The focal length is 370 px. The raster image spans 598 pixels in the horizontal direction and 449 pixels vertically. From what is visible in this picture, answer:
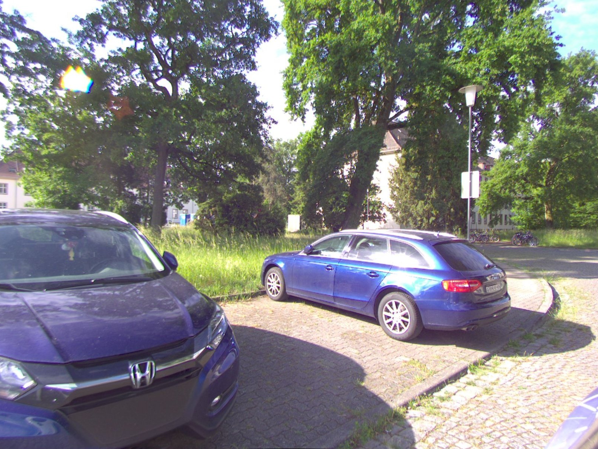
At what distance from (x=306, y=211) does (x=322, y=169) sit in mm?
4860

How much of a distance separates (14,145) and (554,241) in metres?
57.0

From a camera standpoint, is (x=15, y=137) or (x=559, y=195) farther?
(x=559, y=195)

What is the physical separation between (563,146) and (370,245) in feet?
157

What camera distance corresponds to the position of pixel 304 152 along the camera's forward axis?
92.4 feet

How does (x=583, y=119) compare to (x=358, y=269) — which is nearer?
(x=358, y=269)

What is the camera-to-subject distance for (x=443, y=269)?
484cm

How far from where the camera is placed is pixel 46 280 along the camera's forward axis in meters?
4.24

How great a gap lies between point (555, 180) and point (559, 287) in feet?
144

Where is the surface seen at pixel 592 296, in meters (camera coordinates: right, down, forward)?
(6.53, 1.55, 8.39)

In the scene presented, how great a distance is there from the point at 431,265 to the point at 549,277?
326 inches

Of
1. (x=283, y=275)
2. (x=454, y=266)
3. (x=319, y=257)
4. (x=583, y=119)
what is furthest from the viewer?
(x=583, y=119)

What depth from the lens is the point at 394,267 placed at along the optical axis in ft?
17.3

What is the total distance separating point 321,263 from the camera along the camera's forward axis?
6.30m

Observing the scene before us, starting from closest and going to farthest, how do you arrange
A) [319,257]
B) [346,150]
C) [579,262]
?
1. [319,257]
2. [579,262]
3. [346,150]

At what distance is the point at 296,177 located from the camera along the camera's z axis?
29381 millimetres

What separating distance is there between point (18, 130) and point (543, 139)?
61289mm

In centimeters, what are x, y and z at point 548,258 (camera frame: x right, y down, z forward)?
(1202, 157, 1806)

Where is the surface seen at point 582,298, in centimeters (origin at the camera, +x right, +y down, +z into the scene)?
(627, 157, 834)

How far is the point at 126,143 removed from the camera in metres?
17.0

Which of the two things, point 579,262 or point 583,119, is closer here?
point 579,262

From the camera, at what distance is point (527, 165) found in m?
46.0

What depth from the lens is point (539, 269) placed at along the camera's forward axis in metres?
13.8
